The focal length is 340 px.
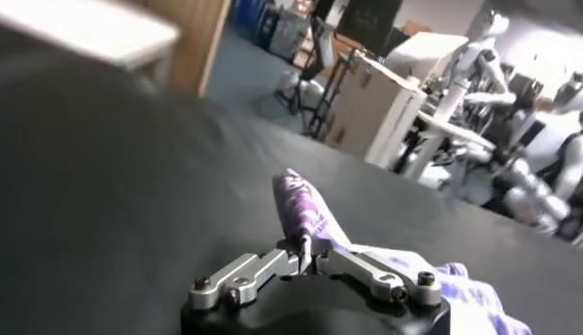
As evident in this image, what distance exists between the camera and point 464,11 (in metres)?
7.21

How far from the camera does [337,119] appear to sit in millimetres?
1871

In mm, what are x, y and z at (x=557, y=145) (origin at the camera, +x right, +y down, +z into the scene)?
(1409, -114, 1765)

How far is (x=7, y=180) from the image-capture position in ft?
0.84

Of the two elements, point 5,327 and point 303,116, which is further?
point 303,116

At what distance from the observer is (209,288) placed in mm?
160

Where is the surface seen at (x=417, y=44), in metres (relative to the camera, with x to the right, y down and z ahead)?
(1.035, -1.009, 2.743)

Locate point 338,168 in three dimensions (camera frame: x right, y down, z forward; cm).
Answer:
(7.6, 0.1, 54.7)

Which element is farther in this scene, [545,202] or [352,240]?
[545,202]

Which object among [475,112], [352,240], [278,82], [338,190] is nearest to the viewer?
[352,240]

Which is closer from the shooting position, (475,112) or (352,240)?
(352,240)

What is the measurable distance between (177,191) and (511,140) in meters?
2.23

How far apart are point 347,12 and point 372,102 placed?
3.152 feet

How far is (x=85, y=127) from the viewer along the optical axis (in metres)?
0.36

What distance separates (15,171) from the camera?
268 mm

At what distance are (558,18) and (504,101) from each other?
6.04 m

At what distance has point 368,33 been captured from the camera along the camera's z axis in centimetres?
208.4

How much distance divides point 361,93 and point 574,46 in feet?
24.39

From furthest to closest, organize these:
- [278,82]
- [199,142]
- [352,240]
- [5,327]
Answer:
[278,82] → [199,142] → [352,240] → [5,327]

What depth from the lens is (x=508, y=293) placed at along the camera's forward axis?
42.7cm

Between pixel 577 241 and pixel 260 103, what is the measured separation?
3382mm

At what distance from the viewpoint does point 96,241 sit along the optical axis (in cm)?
24.3

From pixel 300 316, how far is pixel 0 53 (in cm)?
51.2
